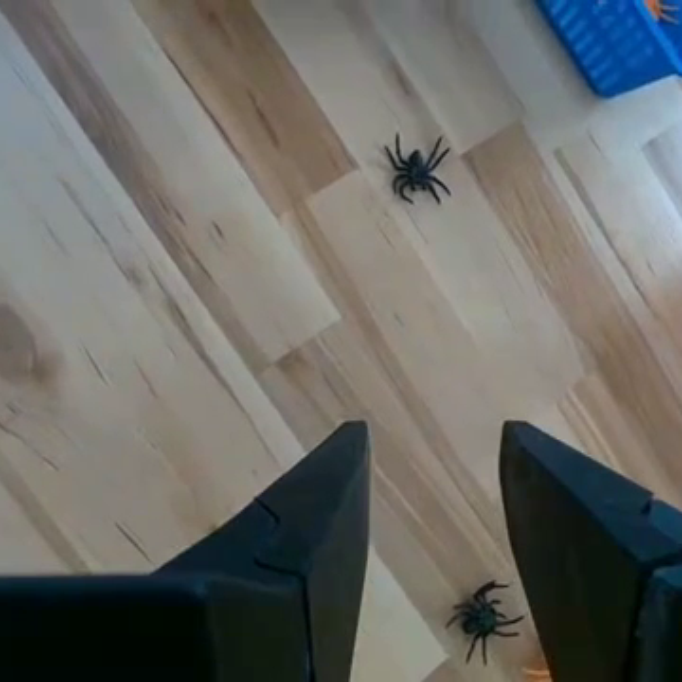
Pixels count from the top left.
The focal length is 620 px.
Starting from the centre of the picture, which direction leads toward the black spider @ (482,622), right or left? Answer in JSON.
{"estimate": "right"}

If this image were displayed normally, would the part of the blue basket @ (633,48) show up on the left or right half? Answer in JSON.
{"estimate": "right"}

